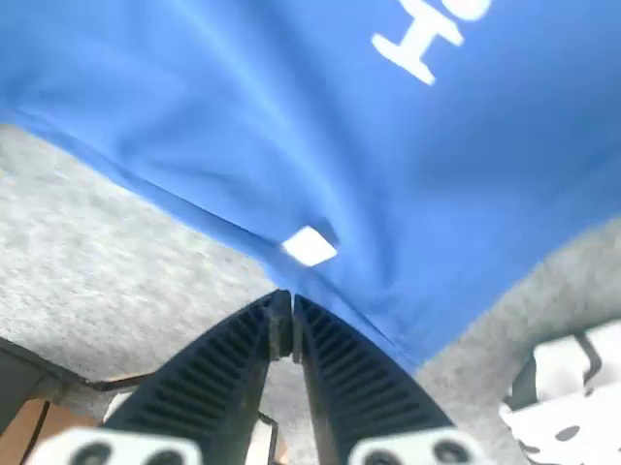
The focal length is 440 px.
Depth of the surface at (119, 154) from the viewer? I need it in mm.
171 millimetres
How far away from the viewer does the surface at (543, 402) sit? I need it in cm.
18.6 centimetres
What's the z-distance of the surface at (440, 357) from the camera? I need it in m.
0.223 metres
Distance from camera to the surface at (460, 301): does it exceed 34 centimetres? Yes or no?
no
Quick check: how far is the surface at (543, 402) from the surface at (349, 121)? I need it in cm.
14.3 centimetres
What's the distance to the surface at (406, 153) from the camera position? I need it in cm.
15.9 centimetres
